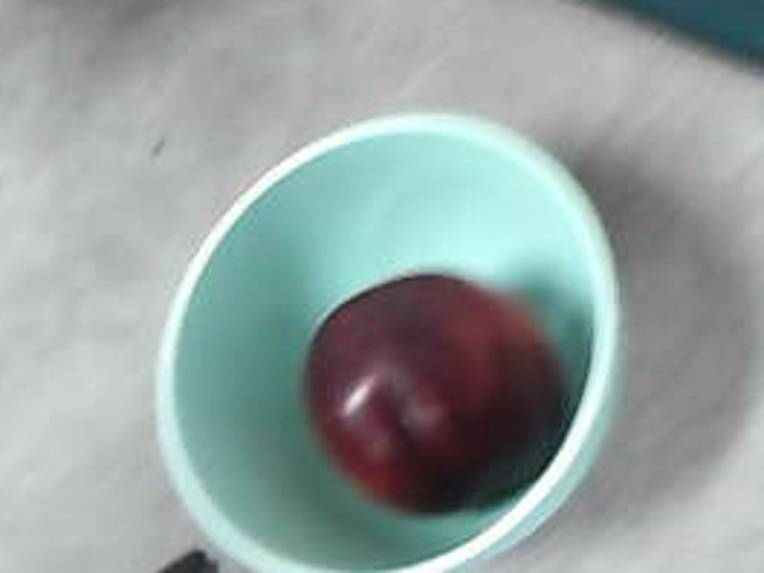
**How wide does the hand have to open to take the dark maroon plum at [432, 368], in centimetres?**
6.1cm

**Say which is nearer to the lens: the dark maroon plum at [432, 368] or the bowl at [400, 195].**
The dark maroon plum

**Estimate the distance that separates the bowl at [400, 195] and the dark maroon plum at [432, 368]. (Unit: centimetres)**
6.9cm

